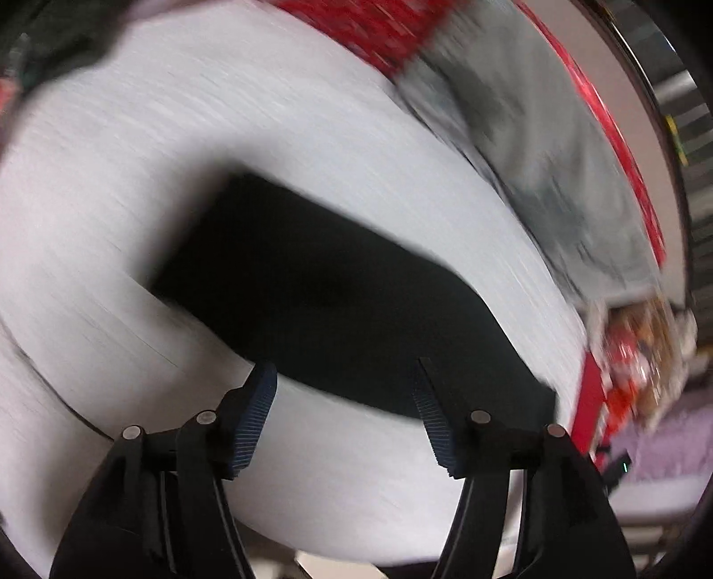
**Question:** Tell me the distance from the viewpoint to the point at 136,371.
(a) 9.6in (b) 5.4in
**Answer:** (b) 5.4in

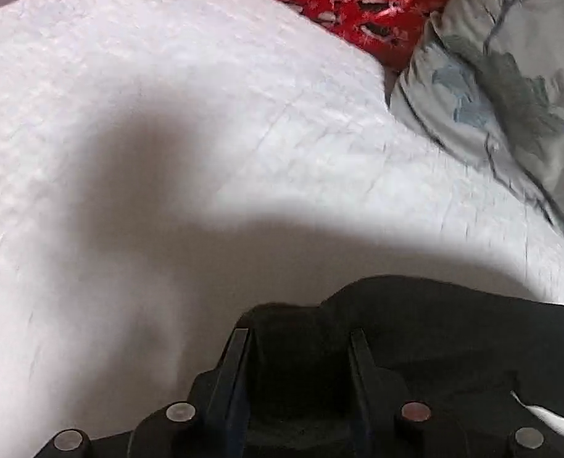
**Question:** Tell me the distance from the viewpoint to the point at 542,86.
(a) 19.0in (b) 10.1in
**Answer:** (b) 10.1in

